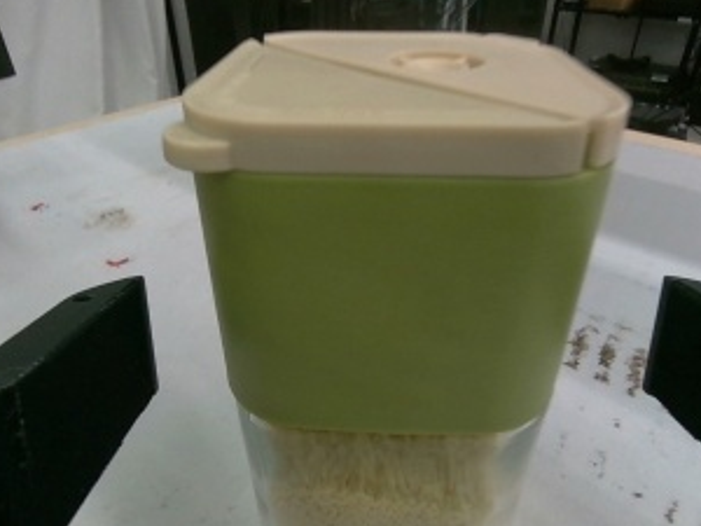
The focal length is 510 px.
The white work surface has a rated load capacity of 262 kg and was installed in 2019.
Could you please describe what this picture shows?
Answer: A green and clear container with a cream-coloured lid and pale contents stands on a marked white surface between two dark gripper fingers.
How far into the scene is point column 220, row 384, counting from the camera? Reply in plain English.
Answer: Around 19.4 cm.
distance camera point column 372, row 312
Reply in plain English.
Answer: 7.3 cm, roughly.
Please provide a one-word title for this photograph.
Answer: Container
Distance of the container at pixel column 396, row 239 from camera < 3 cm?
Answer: no
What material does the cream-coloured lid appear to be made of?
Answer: Rigid plastic
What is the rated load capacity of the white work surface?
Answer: The rated load capacity of the white work surface is 262 kg.
